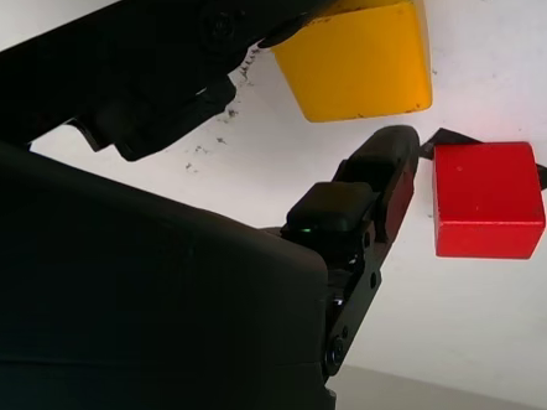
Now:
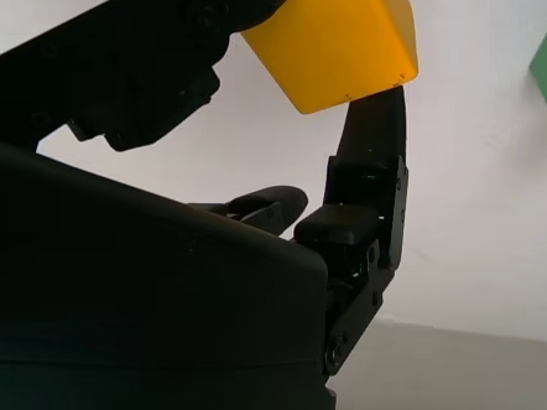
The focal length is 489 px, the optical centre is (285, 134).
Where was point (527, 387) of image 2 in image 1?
out of view
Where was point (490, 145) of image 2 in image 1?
[540, 309]
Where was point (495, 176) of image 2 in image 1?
[538, 324]
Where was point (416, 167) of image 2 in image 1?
[467, 310]
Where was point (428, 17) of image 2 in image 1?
hidden
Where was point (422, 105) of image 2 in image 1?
[486, 282]
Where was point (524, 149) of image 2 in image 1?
out of view
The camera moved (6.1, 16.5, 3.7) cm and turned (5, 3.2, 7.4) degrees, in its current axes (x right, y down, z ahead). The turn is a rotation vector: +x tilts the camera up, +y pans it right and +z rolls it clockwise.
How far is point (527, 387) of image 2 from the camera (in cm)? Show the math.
Match in image 1: out of view, so can't triangulate
Estimated depth ≈ 96.3 cm
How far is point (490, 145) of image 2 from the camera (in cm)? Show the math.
Match in image 1: (540, 309)
Lens distortion: small
With the camera's turn undone = (540, 309) rotated by (-5, -3.2, -7.4) degrees = (537, 320)
Shift in y = 320 − 145 = 175 px
Pixels from centre = 320 − 134 = 186 px
Depth = (focal length × move down − pixels from centre × move ahead) ÷ shift = (489 × 16.5 − 186 × 3.7) ÷ 175 = (8068.5 − 688.2) ÷ 175 = 7380.3 ÷ 175 = 42.2 cm
